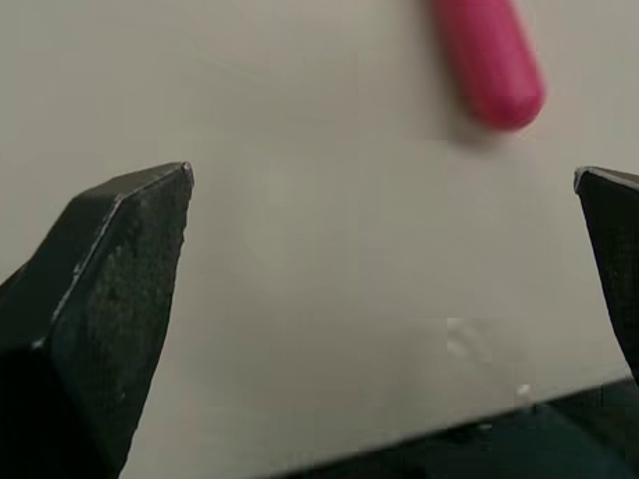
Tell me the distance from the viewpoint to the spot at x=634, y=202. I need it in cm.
7.5
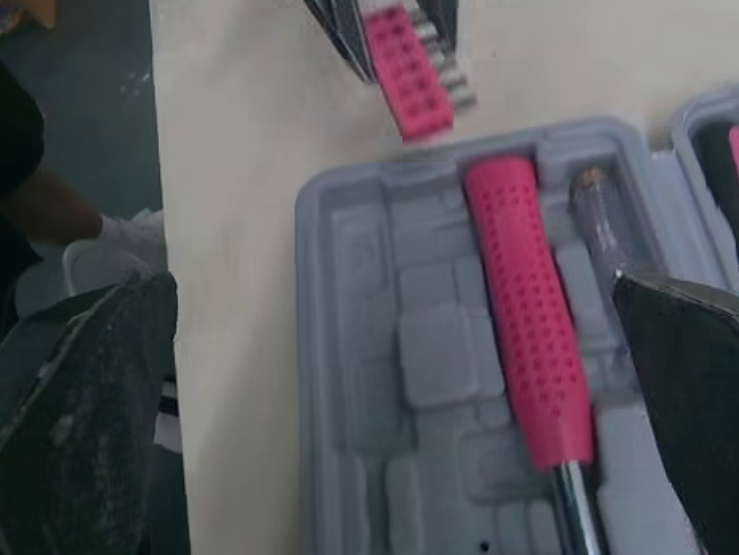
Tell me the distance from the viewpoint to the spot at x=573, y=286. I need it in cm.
19.9
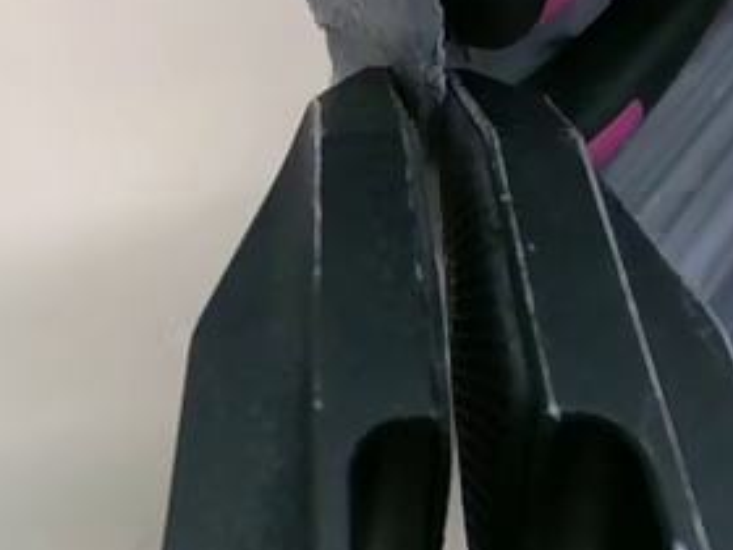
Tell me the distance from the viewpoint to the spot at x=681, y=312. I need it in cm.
6.6
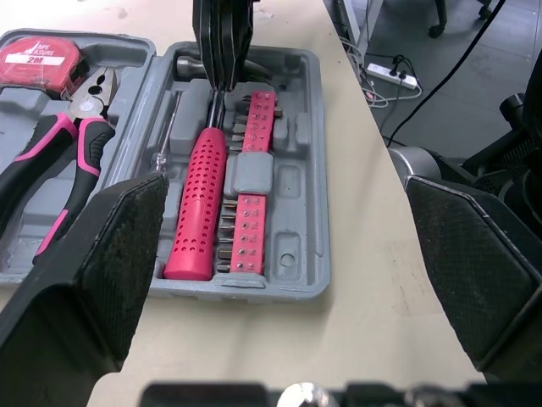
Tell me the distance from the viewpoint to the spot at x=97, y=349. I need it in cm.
6.3
